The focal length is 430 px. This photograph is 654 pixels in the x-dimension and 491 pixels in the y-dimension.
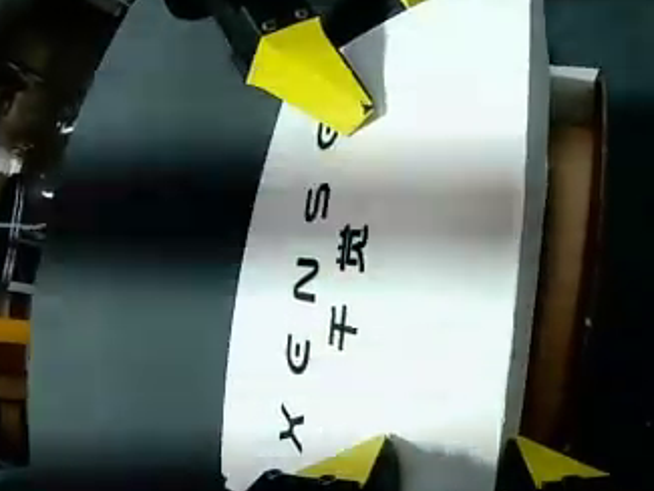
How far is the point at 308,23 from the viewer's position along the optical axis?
4.46 inches

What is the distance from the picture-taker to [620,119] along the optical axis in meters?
0.147

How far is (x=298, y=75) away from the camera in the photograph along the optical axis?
11.7 cm

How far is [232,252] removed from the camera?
0.252 meters

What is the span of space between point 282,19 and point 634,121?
148mm

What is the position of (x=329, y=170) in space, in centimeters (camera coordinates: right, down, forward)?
(0.0, -2.7, 15.0)

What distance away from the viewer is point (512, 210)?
0.092 meters

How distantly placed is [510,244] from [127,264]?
0.311m

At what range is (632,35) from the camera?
0.149 metres

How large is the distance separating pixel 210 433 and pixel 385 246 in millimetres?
186

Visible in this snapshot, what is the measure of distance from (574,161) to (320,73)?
0.095 m

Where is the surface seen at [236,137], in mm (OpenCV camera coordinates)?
(-62, -70, 273)

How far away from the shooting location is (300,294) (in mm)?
156

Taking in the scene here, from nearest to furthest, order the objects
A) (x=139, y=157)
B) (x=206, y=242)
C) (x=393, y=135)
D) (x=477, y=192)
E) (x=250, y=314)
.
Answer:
1. (x=477, y=192)
2. (x=393, y=135)
3. (x=250, y=314)
4. (x=206, y=242)
5. (x=139, y=157)

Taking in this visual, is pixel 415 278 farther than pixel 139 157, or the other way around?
pixel 139 157

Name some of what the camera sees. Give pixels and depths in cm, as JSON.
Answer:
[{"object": "white lid", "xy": [411, 258], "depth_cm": 11.5}]

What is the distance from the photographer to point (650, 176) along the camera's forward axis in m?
0.136

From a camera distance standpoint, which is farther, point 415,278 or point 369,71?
point 369,71
